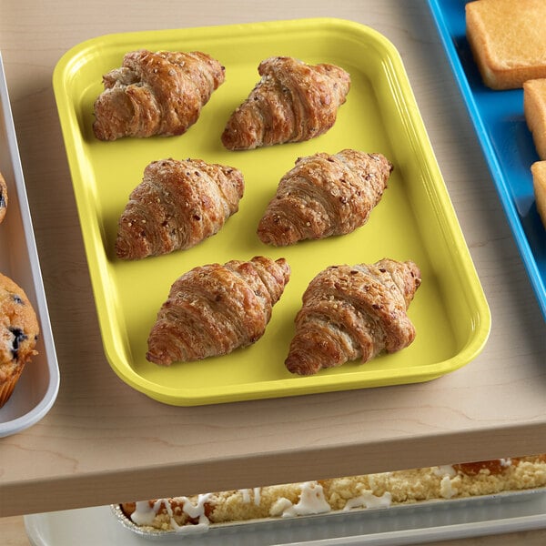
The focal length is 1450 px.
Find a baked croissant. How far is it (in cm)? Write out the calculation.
Location: (217, 308)
Edges: (146, 356), (288, 265)
Span in the image = √((288 − 146)² + (356 − 265)²) = 169 px
Real span ≈ 11.5 cm
Depth = focal length × real span ÷ span in the image = 1450 × 11.5 ÷ 169 = 98.7 cm
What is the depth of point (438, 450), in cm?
97.1
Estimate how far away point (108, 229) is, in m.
1.06
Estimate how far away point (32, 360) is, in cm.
97.8
